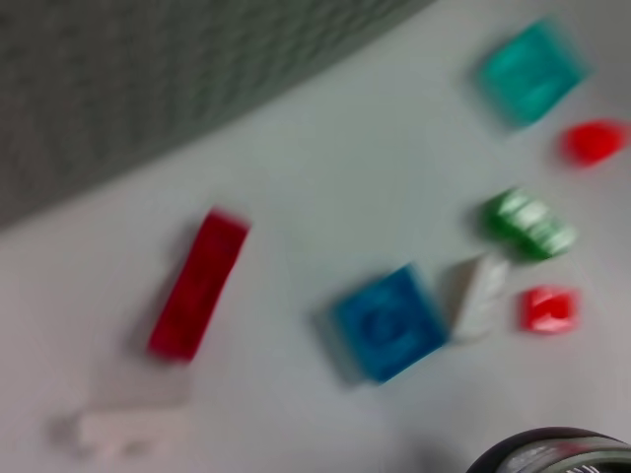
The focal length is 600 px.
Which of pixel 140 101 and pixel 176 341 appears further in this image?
pixel 176 341

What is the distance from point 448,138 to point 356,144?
39 millimetres

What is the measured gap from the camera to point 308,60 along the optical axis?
0.194 metres

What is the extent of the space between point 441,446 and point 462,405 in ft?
0.057

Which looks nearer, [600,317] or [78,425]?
[78,425]

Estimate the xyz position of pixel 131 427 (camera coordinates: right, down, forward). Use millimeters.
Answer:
(-55, 58, 187)

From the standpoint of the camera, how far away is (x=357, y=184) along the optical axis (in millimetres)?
232

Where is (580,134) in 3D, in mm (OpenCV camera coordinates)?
(112, -44, 252)

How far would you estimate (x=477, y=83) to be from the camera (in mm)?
252

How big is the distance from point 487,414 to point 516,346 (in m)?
0.029

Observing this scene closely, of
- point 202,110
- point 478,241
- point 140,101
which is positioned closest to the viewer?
point 140,101

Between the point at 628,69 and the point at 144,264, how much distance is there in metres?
0.226

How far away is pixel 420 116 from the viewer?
24.3 centimetres

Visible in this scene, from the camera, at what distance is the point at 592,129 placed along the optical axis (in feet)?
0.827

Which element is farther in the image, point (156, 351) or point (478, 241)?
point (478, 241)

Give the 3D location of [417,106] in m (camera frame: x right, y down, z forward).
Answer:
(0.044, -0.054, 0.243)

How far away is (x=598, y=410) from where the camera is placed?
240 millimetres

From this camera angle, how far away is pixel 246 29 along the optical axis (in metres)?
0.145

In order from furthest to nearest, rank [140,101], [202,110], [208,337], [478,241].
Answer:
1. [478,241]
2. [208,337]
3. [202,110]
4. [140,101]

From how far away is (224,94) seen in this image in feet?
0.583

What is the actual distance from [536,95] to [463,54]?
34mm

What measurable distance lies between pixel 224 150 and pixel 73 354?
0.285 ft

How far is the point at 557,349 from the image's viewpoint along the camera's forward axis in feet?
0.792
